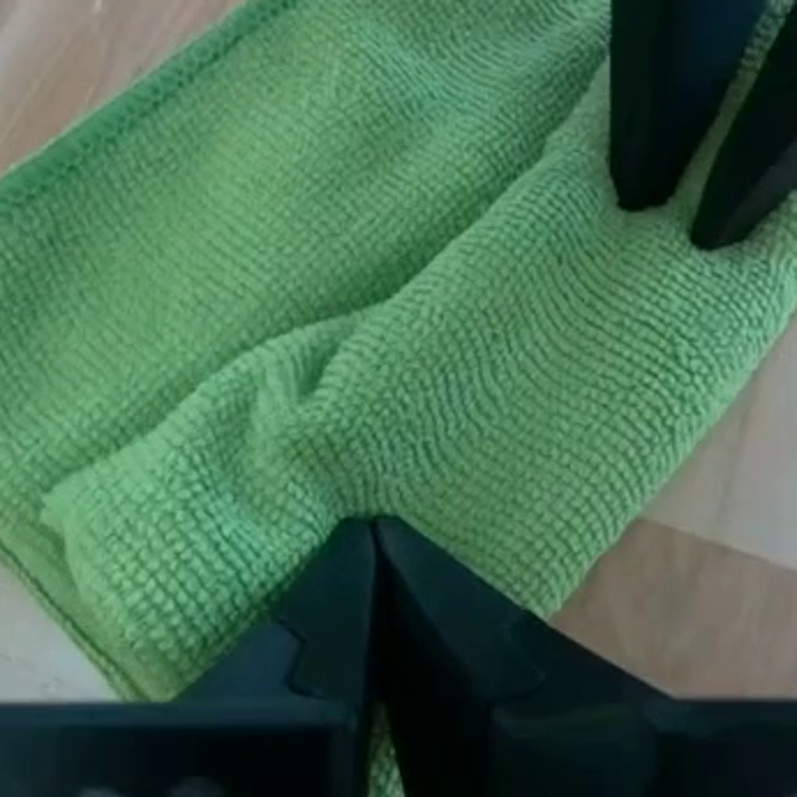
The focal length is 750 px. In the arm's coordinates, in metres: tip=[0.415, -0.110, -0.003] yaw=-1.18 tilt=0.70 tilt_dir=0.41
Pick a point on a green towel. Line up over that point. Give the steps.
Green towel: at (306, 308)
Going straight down, the gripper lands at: (362, 558)
Error right in the picture ≈ -0.008 m
Error up in the picture ≈ 0.043 m
Picture right, in the arm's axes = (cos(yaw), sin(yaw)) = (cos(-1.18), sin(-1.18)) = (0.381, -0.925)
Picture up, in the arm's axes = (-sin(yaw), cos(yaw)) = (0.925, 0.381)
Move = error right * picture right + error up * picture up = -0.008 * (0.381, -0.925) + 0.043 * (0.925, 0.381) = (0.037, 0.024) m
New position = tip + move = (0.415, -0.110) + (0.037, 0.024) = (0.452, -0.086) m
Distance to move = sqrt(0.037^2 + 0.024^2) = 0.044 m
Lined up before the move (within 0.02 m)? 0.044 >= 0.02, so no
